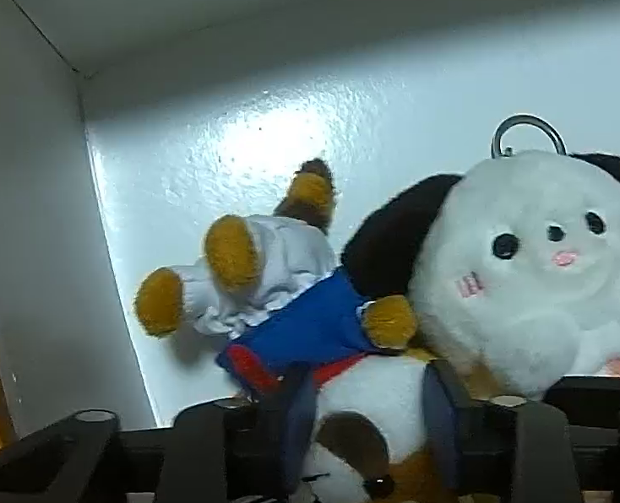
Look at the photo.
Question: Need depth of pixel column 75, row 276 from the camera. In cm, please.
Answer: about 17.5 centimetres

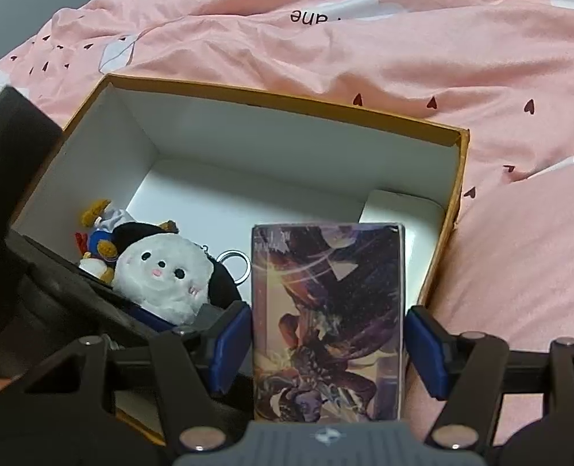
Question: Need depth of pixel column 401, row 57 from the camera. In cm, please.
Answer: about 37.9 centimetres

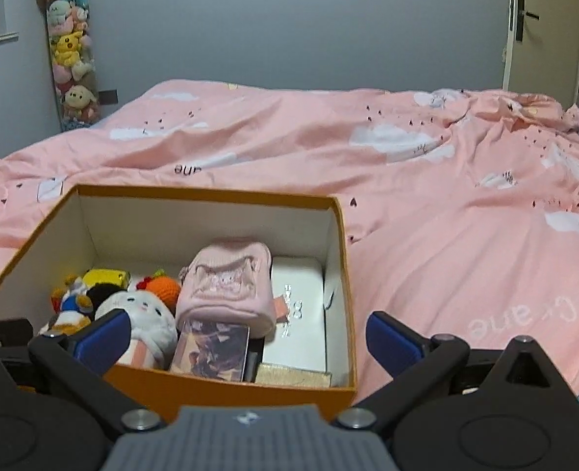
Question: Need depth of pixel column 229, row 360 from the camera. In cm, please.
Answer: about 27.6 centimetres

